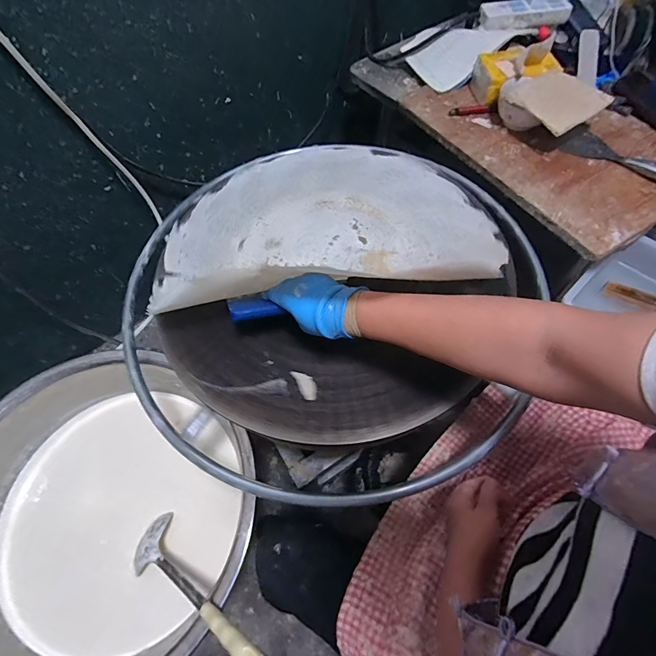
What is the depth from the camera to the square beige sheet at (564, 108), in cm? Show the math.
Edges: (502, 93), (613, 99)
Physical size across the view ≈ 22.3 cm
Apparent size = √((613 - 502)² + (99 - 93)²) = 111 px
Focal length ≈ 380 px
Distance from the camera = focal length · physical size / apparent size = 380 · 22.3 / 111 = 76.3 cm
